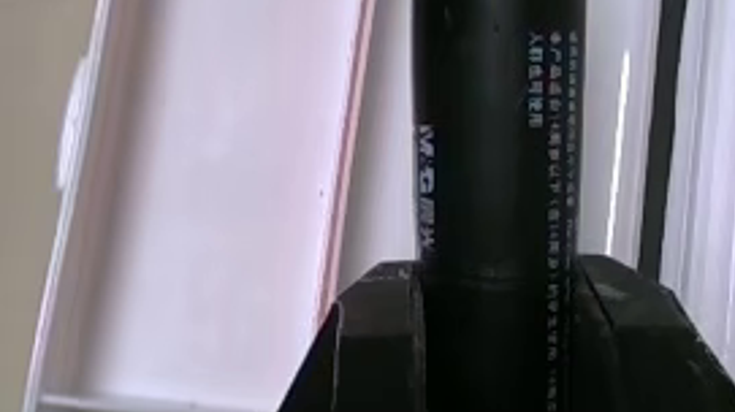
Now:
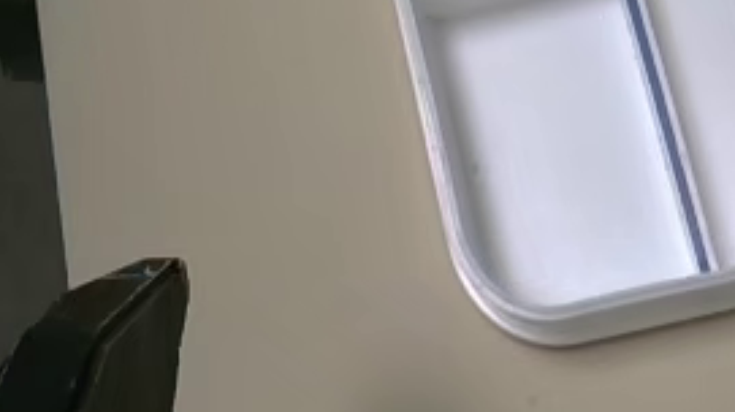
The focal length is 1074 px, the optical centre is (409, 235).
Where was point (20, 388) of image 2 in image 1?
on the gripper
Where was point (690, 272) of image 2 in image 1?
out of view
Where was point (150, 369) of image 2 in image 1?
on the gripper
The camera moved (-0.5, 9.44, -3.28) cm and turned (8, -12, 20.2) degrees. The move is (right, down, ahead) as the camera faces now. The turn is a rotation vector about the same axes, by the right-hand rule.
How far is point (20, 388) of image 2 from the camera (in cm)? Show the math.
Same point in image 1: it moves with the camera, so can't triangulate
Estimated depth ≈ 9.2 cm
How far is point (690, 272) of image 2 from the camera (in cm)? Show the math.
Same point in image 1: out of view, so can't triangulate
Estimated depth ≈ 16.9 cm
